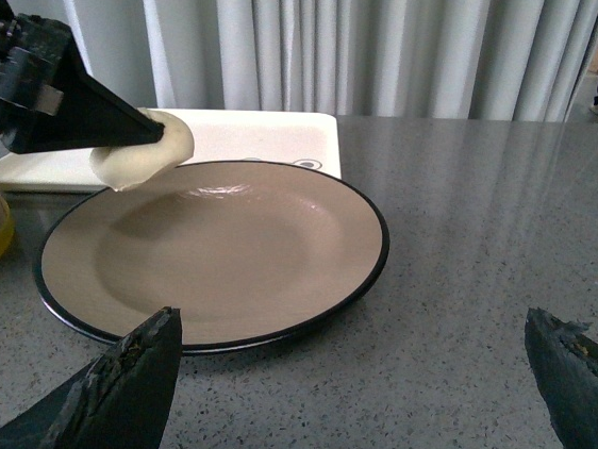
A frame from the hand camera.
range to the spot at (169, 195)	355 mm
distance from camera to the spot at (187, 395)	230 mm
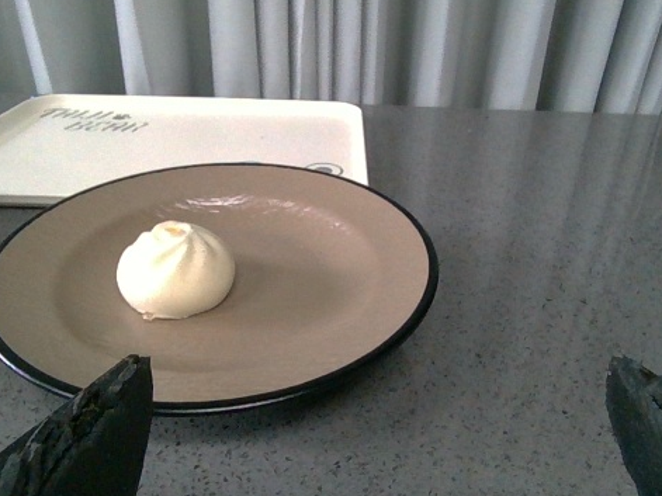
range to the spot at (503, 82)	709 mm
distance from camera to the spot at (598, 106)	718 mm
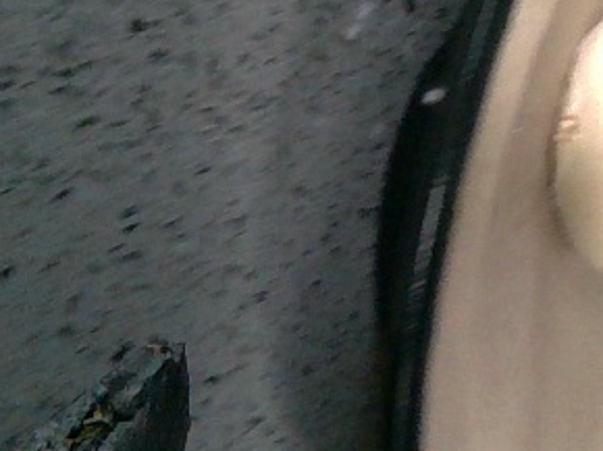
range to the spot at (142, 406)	89 mm
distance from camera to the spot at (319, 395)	159 mm
